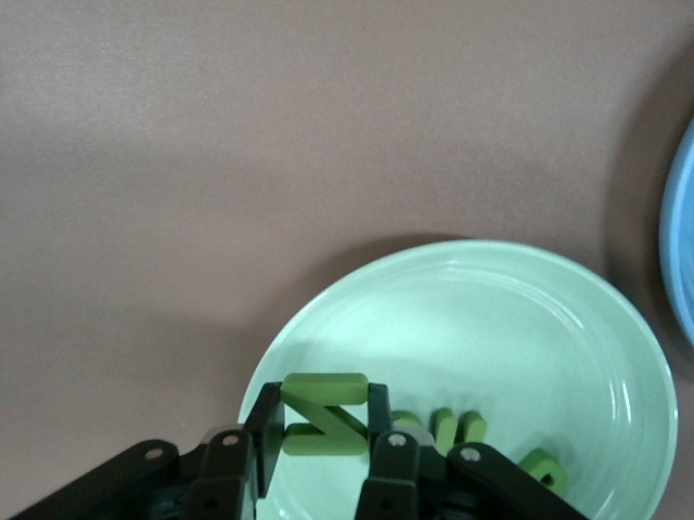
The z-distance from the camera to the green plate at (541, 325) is twenty centimetres.
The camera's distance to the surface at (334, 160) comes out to nineteen centimetres.
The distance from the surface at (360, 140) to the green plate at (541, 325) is twelve centimetres.
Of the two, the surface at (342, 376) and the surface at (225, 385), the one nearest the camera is the surface at (342, 376).
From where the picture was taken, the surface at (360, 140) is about eighteen centimetres away.
